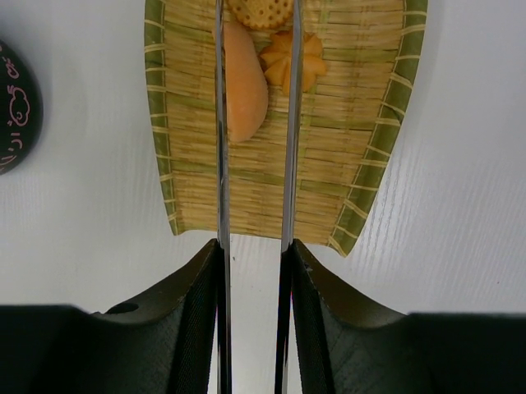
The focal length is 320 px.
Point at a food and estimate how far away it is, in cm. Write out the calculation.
Pixel: (256, 14)
Endpoints: (234, 14), (291, 14)
Size in pixels = 291 - 234 = 57 px
Actual size ≈ 3.7 cm
Depth = focal length * actual size / size in pixels = 320 * 3.7 / 57 = 20.8 cm
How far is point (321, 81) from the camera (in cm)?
21.7
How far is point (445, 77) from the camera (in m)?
0.218
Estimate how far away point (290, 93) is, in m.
0.219
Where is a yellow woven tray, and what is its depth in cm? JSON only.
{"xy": [353, 112], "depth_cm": 21.1}
